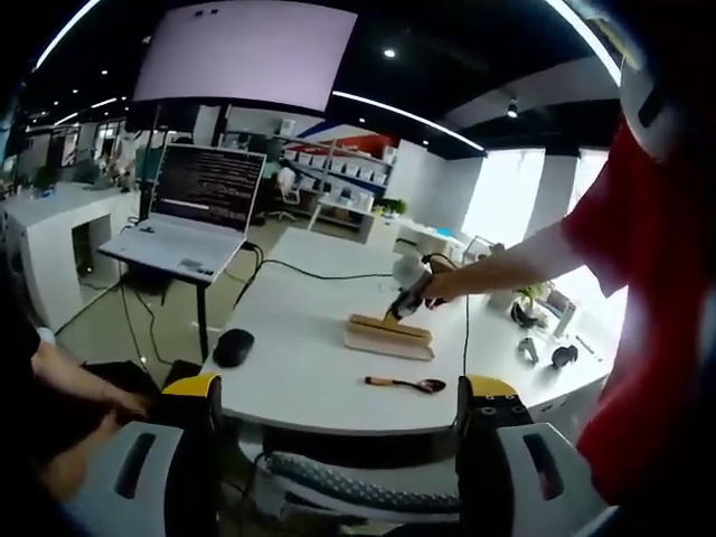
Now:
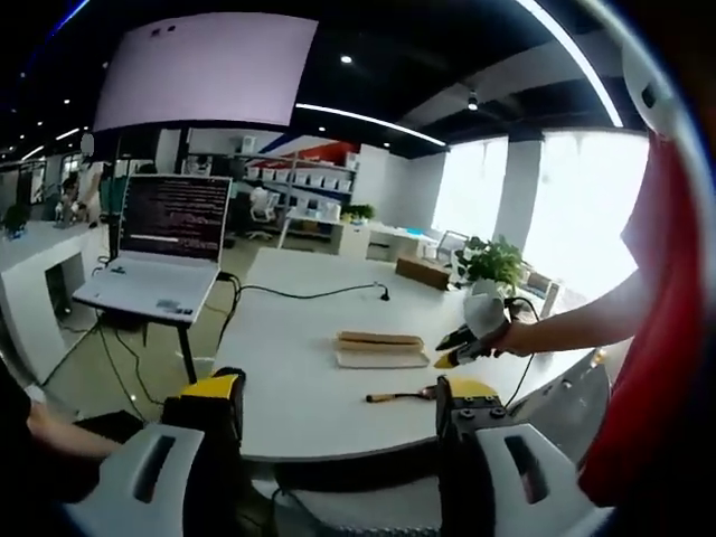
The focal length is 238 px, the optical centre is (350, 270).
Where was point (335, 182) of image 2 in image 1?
[370, 174]
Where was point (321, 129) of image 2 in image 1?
[361, 120]
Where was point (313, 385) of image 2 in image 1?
[317, 358]
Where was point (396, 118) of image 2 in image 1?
[435, 116]
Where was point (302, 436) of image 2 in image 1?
[295, 404]
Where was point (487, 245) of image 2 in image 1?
[510, 253]
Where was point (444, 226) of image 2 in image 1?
[474, 231]
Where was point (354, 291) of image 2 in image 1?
[372, 278]
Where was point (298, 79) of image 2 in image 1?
[336, 68]
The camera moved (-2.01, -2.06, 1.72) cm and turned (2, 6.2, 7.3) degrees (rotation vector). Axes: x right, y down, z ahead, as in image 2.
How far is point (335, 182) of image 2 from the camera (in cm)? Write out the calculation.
Same point in image 1: (370, 174)
Lens distortion: small
With the camera's turn undone = (370, 174) rotated by (-2, -6.2, -7.3) degrees = (333, 183)
Disparity in x = 333 - 335 = -2 px, too small to triangulate
Depth ≈ 499.2 cm
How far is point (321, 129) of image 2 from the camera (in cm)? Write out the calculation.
Same point in image 1: (361, 120)
Lens distortion: too large to triangulate
Depth ≈ 452.4 cm
